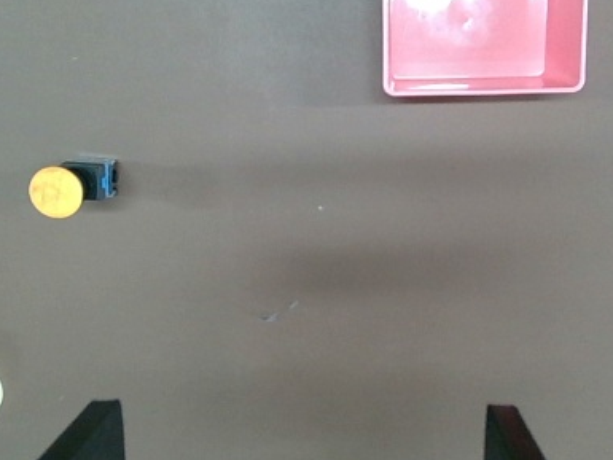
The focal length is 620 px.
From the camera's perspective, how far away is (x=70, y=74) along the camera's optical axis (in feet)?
1.702

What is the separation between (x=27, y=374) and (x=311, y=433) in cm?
27.0

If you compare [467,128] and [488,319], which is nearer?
[467,128]

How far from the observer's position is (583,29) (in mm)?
415

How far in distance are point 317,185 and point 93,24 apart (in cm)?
22.6

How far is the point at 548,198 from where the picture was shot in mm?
516

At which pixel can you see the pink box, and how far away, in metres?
[476,19], 0.479 metres

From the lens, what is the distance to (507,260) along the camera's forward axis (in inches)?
21.02

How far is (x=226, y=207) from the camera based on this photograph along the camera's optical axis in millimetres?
540

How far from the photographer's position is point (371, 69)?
0.498 meters

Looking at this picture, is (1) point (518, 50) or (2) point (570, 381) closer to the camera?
(1) point (518, 50)

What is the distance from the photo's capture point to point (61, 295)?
0.574 meters

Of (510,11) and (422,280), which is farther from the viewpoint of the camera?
(422,280)

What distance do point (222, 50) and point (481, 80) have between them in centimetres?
21.4

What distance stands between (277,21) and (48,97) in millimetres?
203

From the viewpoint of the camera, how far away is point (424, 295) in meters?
0.548

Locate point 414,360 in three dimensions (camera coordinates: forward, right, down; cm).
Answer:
(56.6, 10.0, 11.9)

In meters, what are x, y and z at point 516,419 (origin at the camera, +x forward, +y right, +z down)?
(0.138, 0.047, 0.043)
